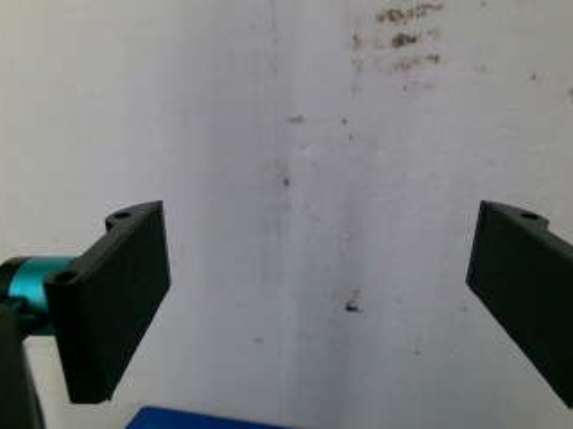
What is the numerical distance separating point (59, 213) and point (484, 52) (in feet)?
0.793

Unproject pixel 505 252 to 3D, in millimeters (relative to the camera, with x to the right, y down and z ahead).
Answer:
(51, 9, 91)

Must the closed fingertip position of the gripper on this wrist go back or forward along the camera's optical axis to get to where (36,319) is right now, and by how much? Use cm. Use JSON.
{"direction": "back", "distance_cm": 4.0}

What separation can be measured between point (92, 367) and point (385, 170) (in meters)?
0.156

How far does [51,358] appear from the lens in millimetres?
255

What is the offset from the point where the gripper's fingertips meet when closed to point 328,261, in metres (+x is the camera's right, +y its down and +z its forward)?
(0.013, 0.018, 0.093)

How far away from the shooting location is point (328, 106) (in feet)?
0.622

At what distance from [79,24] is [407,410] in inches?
10.82

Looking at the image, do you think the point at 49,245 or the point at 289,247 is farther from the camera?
the point at 49,245

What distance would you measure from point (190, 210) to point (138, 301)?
130 mm

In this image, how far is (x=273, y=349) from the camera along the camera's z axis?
0.223 metres

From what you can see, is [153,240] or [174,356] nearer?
[153,240]

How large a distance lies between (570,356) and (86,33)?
0.239 metres

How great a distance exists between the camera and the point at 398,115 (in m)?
0.185

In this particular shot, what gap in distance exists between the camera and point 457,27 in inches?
6.79

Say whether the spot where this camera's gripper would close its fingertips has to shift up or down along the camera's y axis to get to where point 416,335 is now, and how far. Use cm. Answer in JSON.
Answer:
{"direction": "down", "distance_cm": 5.7}

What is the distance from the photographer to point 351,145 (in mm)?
191

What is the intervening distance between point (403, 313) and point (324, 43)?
14.2 centimetres

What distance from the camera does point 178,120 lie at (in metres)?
0.205

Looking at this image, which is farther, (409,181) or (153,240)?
(409,181)

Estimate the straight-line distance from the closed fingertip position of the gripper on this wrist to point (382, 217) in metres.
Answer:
0.092

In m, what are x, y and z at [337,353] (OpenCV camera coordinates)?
(0.028, 0.077, 0.216)

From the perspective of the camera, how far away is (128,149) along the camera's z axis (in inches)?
8.39

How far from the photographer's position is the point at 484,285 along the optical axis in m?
0.099

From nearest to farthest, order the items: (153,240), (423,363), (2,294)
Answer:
(2,294), (153,240), (423,363)

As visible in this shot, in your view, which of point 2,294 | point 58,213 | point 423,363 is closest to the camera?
point 2,294

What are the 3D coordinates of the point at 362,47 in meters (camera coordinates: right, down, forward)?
(0.036, -0.078, 0.181)
